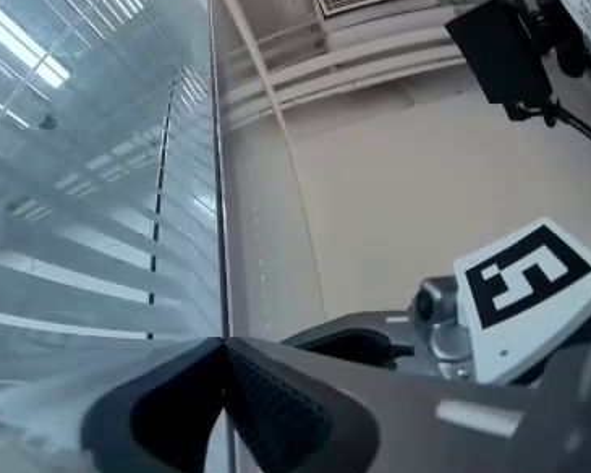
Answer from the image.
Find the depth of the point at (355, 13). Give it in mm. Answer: 1431 millimeters
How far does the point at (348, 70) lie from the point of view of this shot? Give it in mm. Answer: 1699 millimeters
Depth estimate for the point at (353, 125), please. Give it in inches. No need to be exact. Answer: 82 inches
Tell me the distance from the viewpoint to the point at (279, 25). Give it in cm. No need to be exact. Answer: 174 centimeters
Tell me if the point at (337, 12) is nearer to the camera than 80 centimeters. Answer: No
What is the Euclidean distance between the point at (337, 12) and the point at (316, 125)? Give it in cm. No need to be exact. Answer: 96 centimeters
